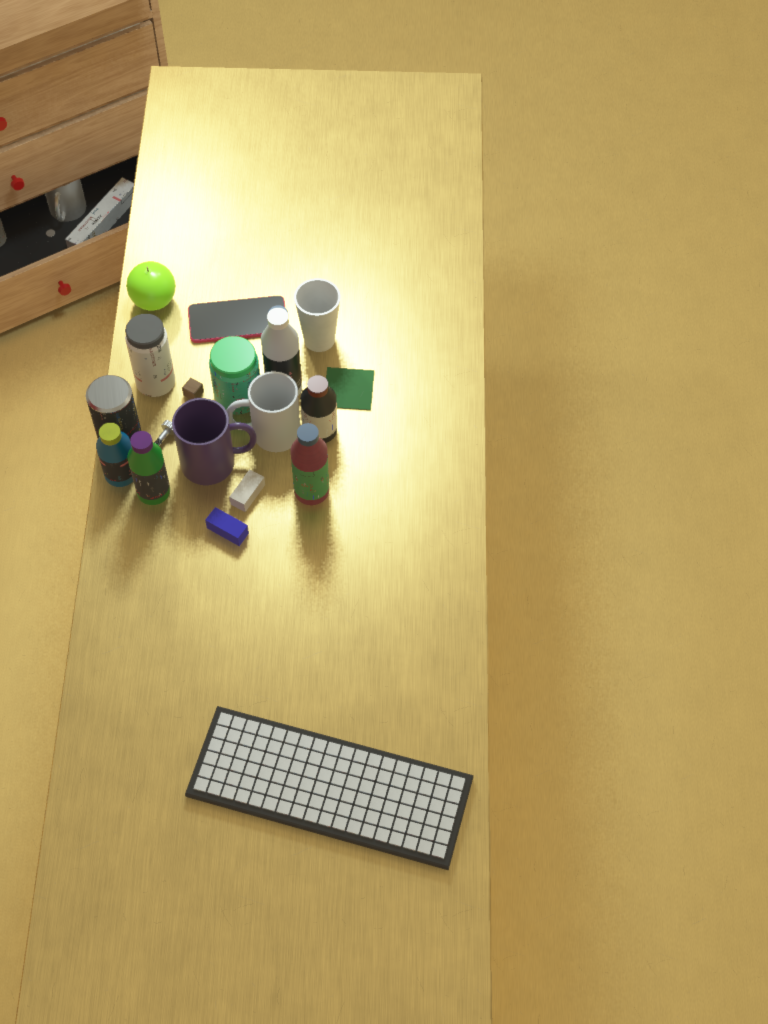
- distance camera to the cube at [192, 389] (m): 2.30
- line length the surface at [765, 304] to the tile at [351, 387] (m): 1.26
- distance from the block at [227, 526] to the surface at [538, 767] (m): 0.84
